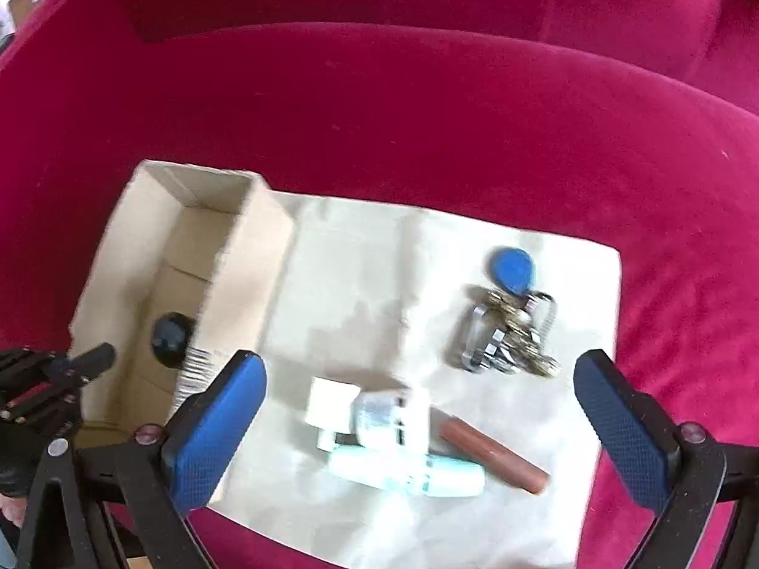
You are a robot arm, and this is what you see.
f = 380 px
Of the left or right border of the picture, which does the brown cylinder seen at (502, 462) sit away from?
left
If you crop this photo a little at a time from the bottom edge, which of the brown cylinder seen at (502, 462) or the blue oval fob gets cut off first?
the brown cylinder
